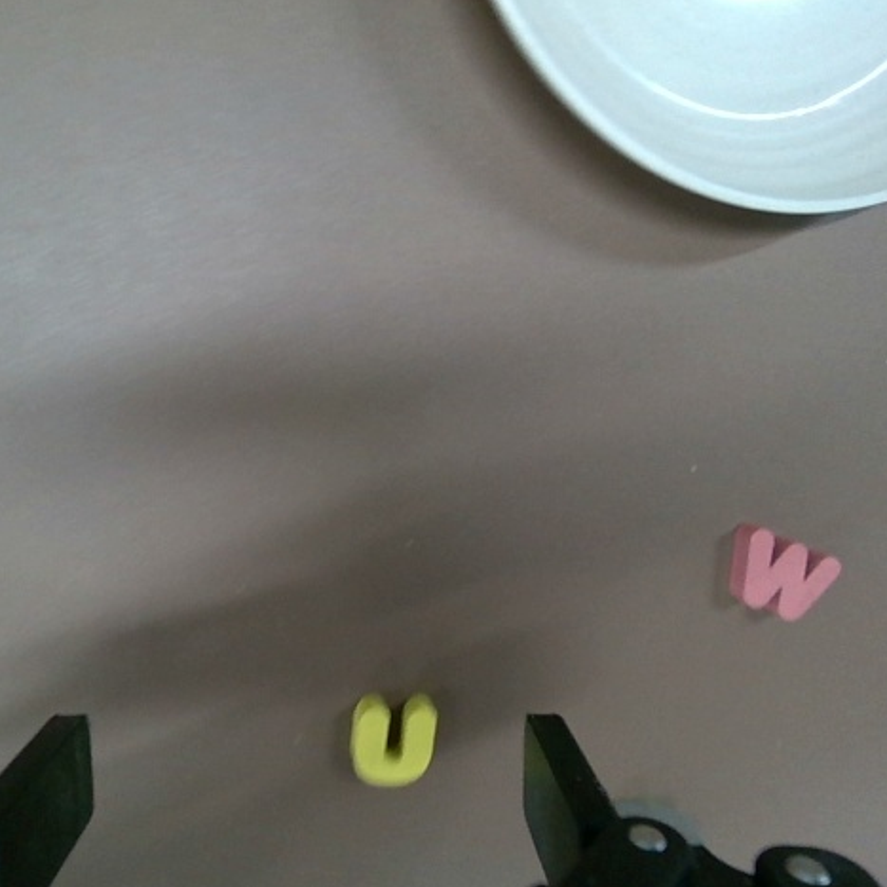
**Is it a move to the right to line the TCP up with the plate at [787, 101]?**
Yep.

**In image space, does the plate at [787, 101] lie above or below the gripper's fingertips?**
Above.

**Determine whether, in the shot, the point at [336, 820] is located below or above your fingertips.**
Below.

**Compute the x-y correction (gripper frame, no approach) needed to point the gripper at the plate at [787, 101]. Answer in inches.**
5.1in to the right, then 6.2in up.

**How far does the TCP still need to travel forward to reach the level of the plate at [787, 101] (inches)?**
Roughly 2.1in.

